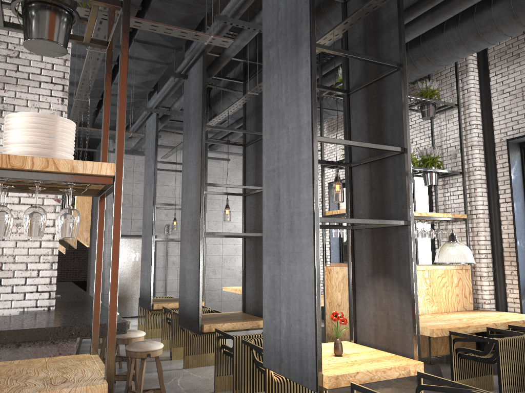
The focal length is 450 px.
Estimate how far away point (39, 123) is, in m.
2.335
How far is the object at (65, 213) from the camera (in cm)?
245.2
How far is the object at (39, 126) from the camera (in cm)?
235.2
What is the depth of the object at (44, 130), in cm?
234.9
